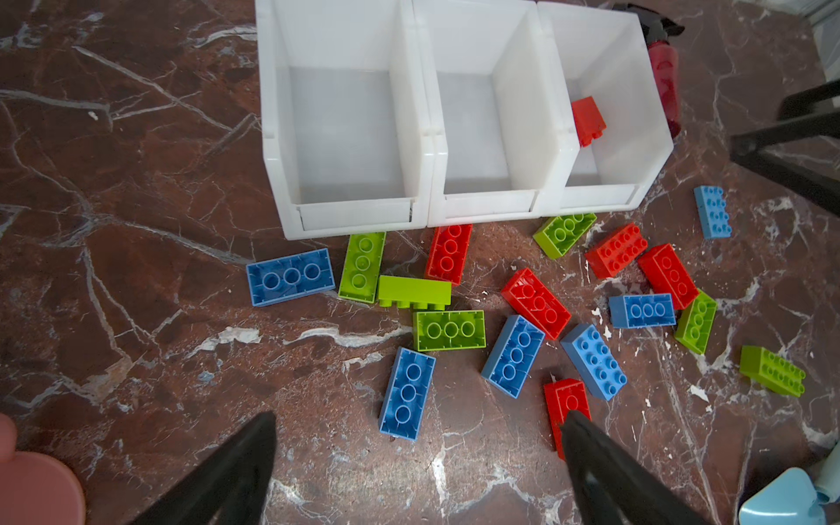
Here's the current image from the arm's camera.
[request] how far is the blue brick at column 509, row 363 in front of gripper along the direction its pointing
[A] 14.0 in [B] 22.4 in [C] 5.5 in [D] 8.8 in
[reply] [C] 5.5 in
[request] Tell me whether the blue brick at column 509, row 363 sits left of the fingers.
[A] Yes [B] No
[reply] [B] No
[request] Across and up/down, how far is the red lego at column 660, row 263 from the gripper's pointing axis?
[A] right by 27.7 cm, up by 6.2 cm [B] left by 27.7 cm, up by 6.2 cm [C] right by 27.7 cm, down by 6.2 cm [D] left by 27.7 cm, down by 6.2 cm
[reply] [C] right by 27.7 cm, down by 6.2 cm
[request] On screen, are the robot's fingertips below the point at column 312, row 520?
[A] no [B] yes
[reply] [A] no
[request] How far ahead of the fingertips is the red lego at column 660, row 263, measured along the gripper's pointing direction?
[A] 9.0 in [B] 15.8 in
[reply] [A] 9.0 in
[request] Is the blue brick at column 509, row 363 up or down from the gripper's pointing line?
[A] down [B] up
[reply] [A] down
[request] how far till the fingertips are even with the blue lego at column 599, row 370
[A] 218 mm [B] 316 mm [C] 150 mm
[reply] [C] 150 mm
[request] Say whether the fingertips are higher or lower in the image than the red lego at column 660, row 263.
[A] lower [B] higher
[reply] [A] lower
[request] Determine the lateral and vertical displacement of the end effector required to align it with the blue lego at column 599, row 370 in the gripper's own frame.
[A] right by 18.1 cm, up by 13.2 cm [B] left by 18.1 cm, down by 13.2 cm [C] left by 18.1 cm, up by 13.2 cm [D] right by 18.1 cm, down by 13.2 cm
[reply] [D] right by 18.1 cm, down by 13.2 cm
